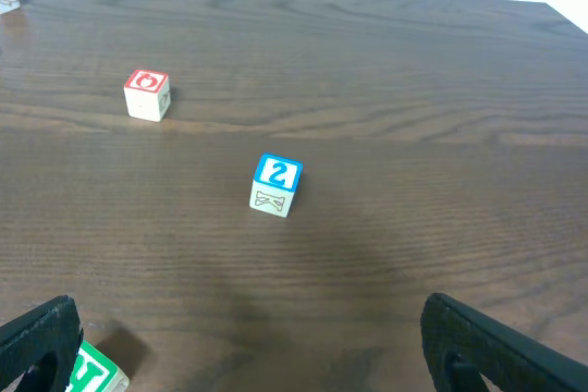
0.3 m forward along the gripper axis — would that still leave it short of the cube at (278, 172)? No.
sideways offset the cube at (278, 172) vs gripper 0.022 m to the right.
